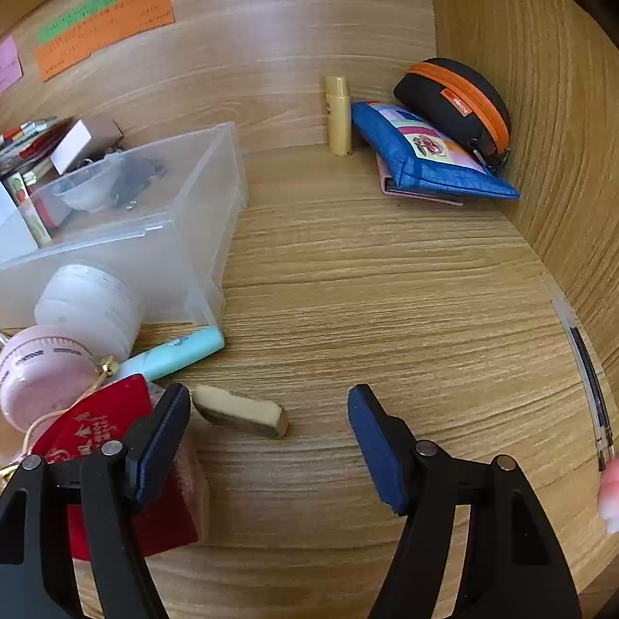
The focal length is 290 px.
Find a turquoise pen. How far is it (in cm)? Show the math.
Pixel: (177, 353)
Endpoints: (164, 343), (177, 371)
Span in pixels = √((177 − 164)² + (371 − 343)²) = 31 px
Physical span ≈ 1.6 cm
Distance = focal length × physical span ÷ span in pixels = 290 × 1.6 ÷ 31 = 15.0 cm
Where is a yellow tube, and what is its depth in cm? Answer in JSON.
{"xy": [339, 114], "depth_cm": 26.4}
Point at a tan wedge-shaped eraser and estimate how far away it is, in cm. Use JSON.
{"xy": [241, 412], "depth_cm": 11.8}
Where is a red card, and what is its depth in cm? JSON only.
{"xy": [105, 424], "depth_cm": 9.8}
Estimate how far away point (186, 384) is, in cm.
15.1
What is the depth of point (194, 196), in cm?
13.4
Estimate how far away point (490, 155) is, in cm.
16.9
